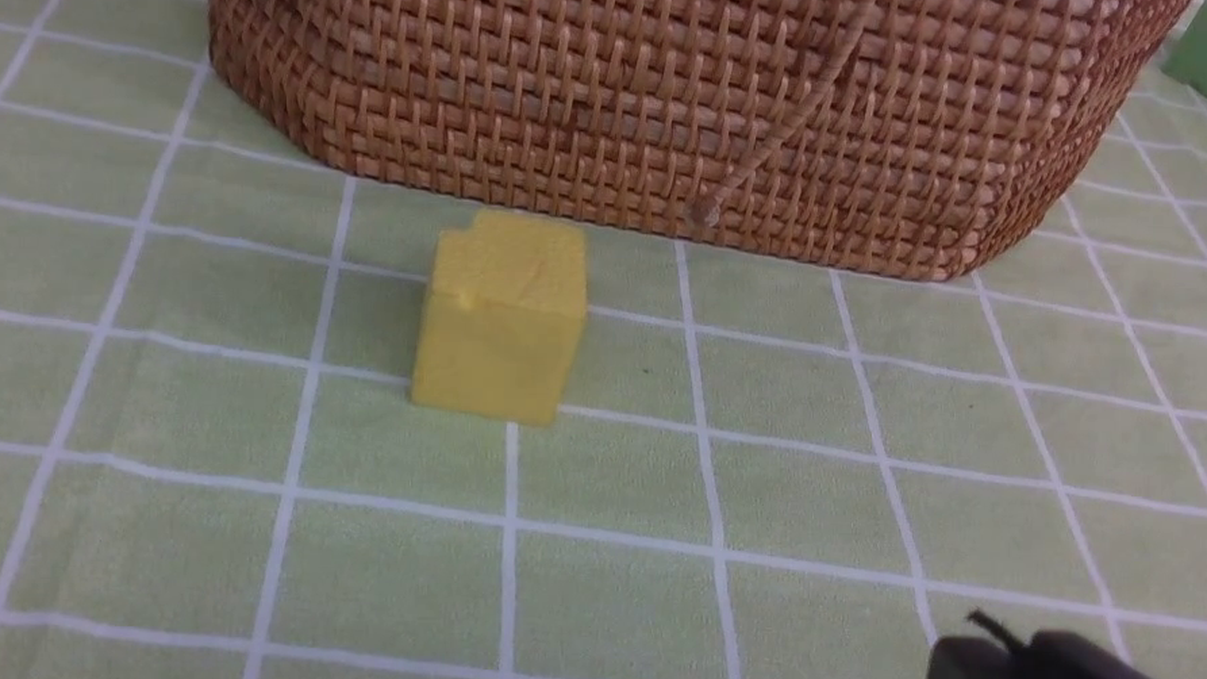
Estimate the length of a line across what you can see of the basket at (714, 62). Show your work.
Physical span ≈ 24.8 cm
Opposite edges: (241, 96), (1126, 96)
Span in pixels = 1126 - 241 = 885 px
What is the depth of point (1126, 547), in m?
0.316
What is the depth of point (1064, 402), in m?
0.355
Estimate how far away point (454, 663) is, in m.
0.229
